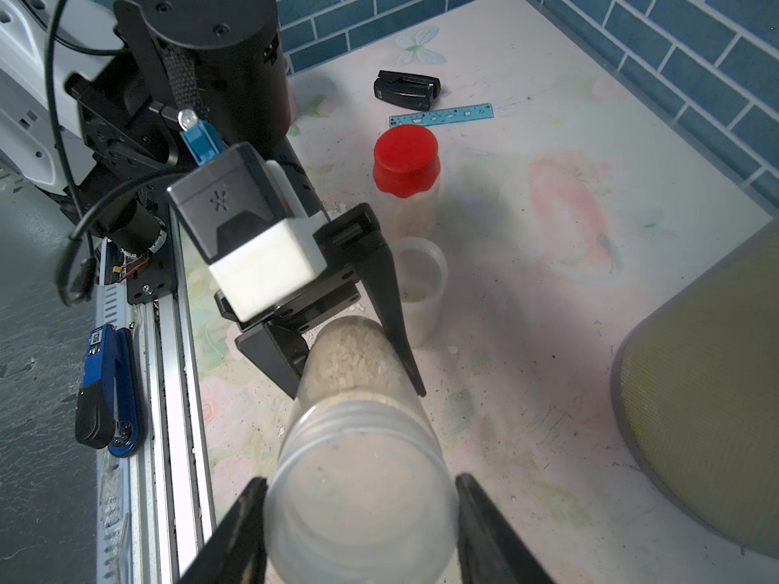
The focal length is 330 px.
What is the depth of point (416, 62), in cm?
59.3
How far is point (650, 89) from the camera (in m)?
0.49
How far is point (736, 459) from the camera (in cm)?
21.2
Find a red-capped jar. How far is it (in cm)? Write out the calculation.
Position in the image: (408, 147)
Endpoints: (376, 184), (439, 178)
Span in pixels = √((439 − 376)² + (184 − 178)²) = 63 px
True span ≈ 6.7 cm
Depth = focal length × true span ÷ span in pixels = 330 × 6.7 ÷ 63 = 35.1 cm
